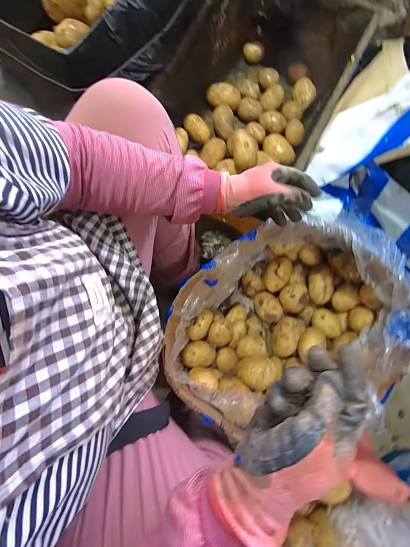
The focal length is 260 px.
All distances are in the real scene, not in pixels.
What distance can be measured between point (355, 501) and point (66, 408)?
0.517 metres

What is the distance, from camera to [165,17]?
54.9cm

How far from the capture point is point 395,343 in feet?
1.476

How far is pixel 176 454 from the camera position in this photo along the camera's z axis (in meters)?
0.378

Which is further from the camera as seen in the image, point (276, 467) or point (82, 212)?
point (82, 212)

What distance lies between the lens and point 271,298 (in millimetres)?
646

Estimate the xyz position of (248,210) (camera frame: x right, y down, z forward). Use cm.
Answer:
(6.8, -9.7, 39.2)

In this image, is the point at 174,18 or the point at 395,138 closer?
the point at 395,138

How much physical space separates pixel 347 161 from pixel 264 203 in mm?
265

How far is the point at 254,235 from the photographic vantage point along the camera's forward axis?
473mm

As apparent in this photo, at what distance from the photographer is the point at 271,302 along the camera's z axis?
637mm

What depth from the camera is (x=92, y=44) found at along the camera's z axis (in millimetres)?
477

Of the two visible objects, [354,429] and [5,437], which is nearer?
[5,437]

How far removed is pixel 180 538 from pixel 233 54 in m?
1.113

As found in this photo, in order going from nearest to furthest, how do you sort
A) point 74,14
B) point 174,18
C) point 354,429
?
point 354,429 < point 174,18 < point 74,14

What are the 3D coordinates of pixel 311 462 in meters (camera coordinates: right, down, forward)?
(0.080, 0.139, 0.191)

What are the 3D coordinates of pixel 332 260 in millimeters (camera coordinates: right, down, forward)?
(311, -33, 611)

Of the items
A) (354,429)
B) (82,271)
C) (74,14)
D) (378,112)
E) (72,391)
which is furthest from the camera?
(74,14)

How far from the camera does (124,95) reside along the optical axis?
40.4 centimetres

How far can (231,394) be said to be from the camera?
1.614ft

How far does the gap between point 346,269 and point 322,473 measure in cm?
49.8

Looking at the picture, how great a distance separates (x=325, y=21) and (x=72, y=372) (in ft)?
3.206

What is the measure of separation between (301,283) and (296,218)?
25.4 centimetres
